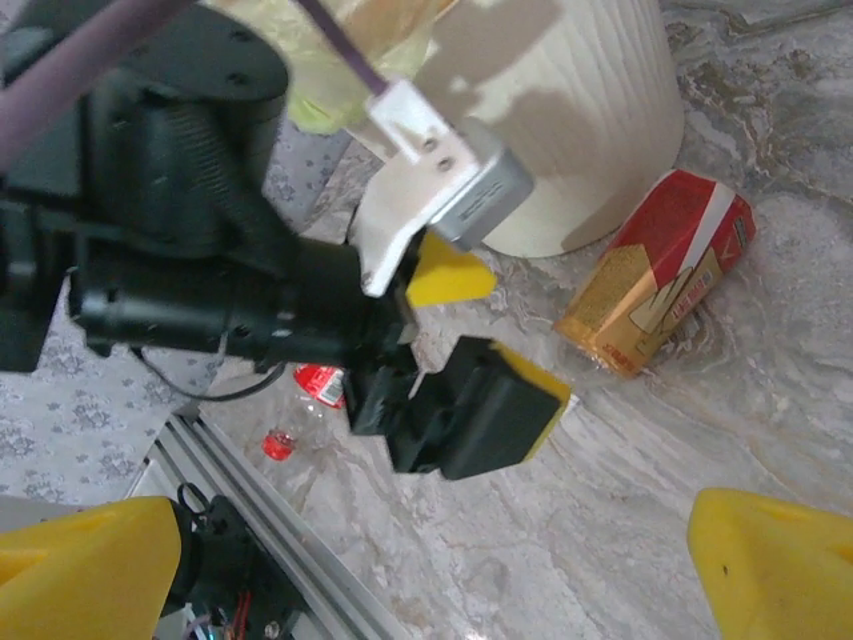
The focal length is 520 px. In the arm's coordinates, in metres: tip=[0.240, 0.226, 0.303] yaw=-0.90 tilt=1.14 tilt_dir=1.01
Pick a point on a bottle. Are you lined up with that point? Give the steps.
Bottle: at (312, 386)
Going straight down, the gripper lands at: (734, 611)
Offset right in the image ≈ -0.298 m
Offset up in the image ≈ 0.204 m
Image right, in the arm's axes = (cos(yaw), sin(yaw)) = (cos(-0.90), sin(-0.90)) = (0.622, -0.783)
Image up, in the arm's axes = (-sin(yaw), cos(yaw)) = (0.783, 0.622)
Move = offset right × image right + offset up × image up = -0.298 × (0.622, -0.783) + 0.204 × (0.783, 0.622) = (-0.026, 0.360) m
New position = tip + move = (0.240, 0.226) + (-0.026, 0.360) = (0.214, 0.586) m
Distance to move = √((-0.026)² + 0.360²) = 0.361 m
Lined up (within 0.02 m)? 0.361 ≥ 0.02, so no
